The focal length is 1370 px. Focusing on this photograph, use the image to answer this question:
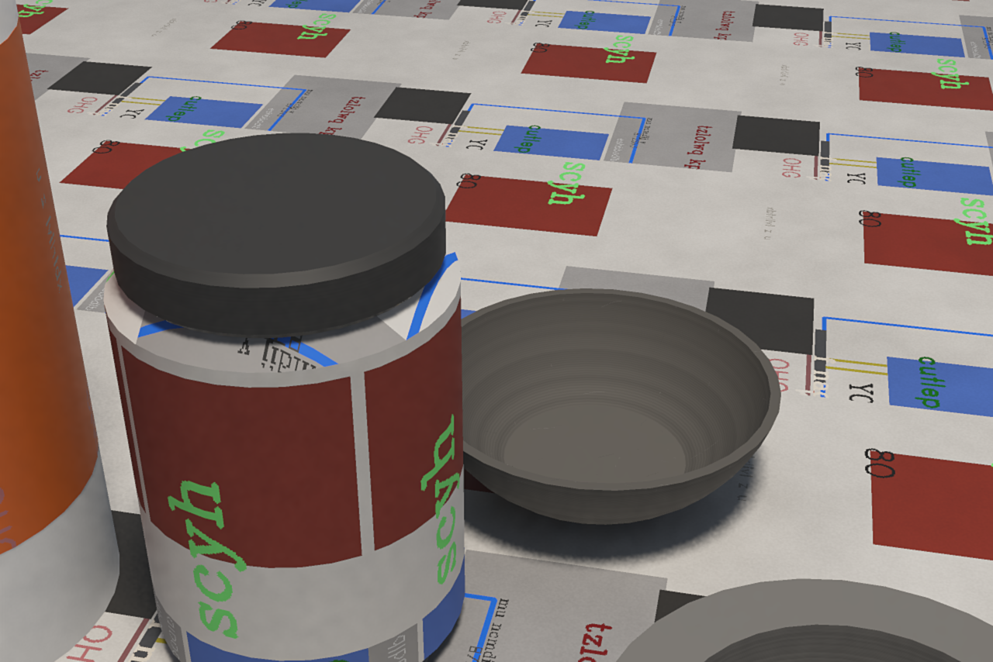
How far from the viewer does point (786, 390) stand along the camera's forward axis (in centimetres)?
45.2

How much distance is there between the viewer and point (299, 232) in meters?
0.287

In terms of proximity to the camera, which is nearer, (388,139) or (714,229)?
(714,229)

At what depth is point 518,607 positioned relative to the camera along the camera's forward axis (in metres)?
0.364

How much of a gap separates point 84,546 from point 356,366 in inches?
4.32

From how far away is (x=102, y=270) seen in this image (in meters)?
0.520

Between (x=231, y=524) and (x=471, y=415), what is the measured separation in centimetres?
12.8

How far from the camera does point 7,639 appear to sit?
0.333 meters

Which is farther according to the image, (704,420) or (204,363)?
(704,420)

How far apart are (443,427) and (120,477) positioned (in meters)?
0.143

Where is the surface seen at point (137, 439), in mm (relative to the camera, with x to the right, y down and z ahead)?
(-80, 24, 306)

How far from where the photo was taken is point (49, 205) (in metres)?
0.315

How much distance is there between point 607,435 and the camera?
1.388 feet

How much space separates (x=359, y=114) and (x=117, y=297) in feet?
1.197

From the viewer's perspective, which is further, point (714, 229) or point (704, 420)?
point (714, 229)

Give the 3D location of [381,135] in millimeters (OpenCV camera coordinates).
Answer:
(-53, -90, 629)

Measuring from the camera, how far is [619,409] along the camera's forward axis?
0.435 meters
